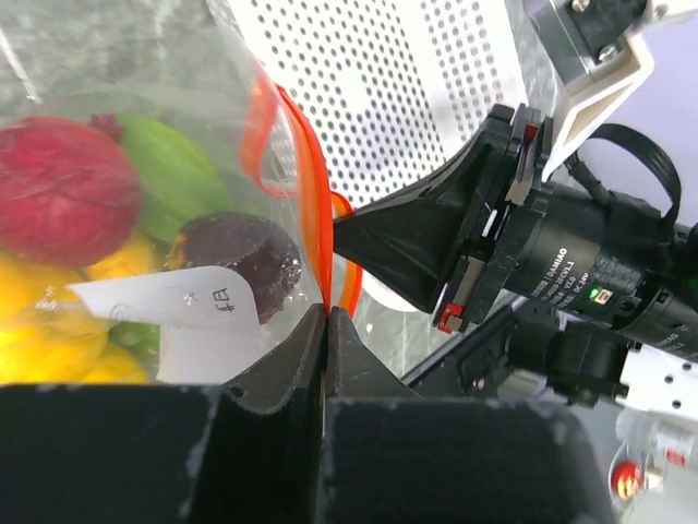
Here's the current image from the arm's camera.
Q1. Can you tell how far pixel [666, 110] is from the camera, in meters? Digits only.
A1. 0.557

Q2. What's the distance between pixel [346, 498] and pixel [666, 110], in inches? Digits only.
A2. 28.0

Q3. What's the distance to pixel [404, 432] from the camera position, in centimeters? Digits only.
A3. 3.2

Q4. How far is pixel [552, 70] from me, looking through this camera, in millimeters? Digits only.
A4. 560

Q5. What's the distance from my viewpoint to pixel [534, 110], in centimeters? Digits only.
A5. 20.3

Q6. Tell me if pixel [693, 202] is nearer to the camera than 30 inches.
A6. yes

